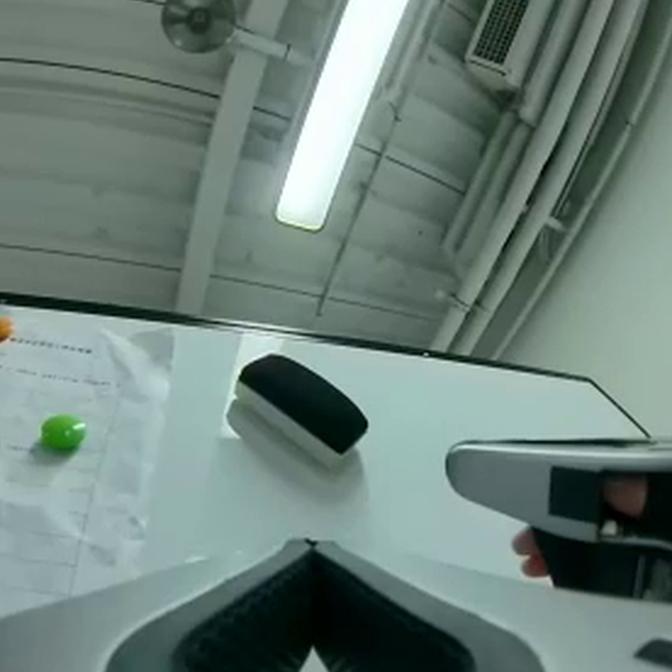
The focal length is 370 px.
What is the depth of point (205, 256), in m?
1.310
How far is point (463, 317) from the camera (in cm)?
163.5
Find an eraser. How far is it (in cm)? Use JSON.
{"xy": [293, 398], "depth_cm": 29.2}
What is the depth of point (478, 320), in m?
1.708
